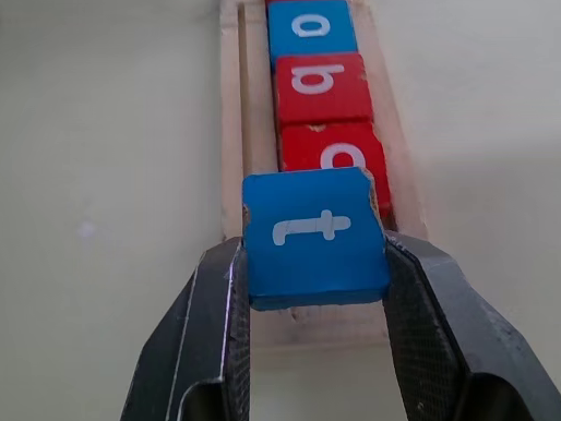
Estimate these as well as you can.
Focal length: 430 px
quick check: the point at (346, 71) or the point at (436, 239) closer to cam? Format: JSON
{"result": "point at (436, 239)"}
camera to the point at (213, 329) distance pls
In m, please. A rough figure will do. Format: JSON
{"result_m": 0.06}
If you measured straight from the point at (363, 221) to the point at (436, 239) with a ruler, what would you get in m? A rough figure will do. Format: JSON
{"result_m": 0.04}
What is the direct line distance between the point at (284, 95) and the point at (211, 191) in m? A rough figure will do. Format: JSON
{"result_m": 0.04}
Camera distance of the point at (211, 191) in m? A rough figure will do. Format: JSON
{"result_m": 0.14}
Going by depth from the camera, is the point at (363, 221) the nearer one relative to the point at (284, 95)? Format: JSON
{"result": true}
